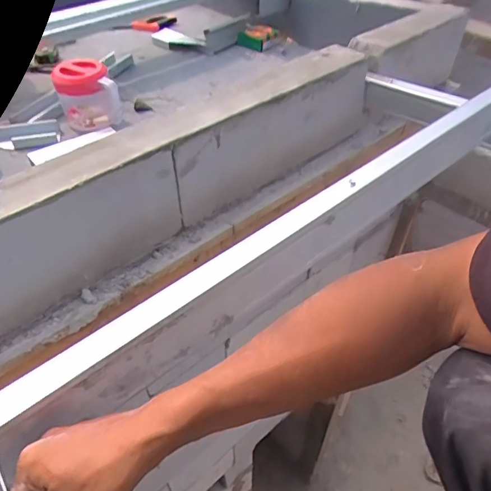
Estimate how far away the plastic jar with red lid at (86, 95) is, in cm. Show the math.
Edge pixels: (75, 58), (101, 129)
Physical size ≈ 20.6 cm
Size in pixels = √((101 − 75)² + (129 − 58)²) = 76 px
Focal length ≈ 430 px
Distance = focal length × physical size / size in pixels = 430 × 20.6 / 76 = 116.6 cm
